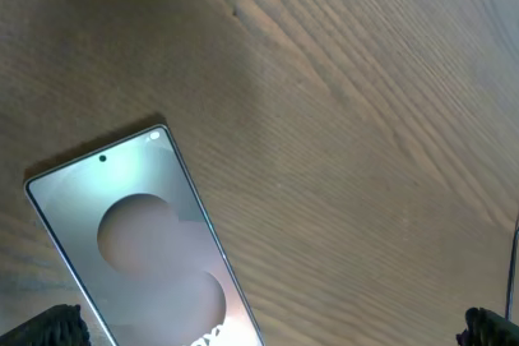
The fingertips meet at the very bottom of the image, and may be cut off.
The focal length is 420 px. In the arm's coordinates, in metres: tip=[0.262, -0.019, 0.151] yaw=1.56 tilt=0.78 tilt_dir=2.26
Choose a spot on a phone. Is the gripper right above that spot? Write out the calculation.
Phone: at (117, 202)
Going straight down, the gripper lands at: (103, 250)
Error right in the image ≈ 0.007 m
Error up in the image ≈ 0.025 m
Image right, in the arm's axes = (cos(yaw), sin(yaw)) = (cos(1.56), sin(1.56)) = (0.011, 1.000)
Image up, in the arm's axes = (-sin(yaw), cos(yaw)) = (-1.000, 0.011)
Move = error right × image right + error up × image up = 0.007 × (0.011, 1.000) + 0.025 × (-1.000, 0.011) = (-0.025, 0.007) m
Goal = tip + move = (0.262, -0.019) + (-0.025, 0.007) = (0.237, -0.012) m
Length of the move = √((-0.025)² + 0.007²) = 0.026 m
Lined up (within 0.02 m)? 0.026 ≥ 0.02, so no
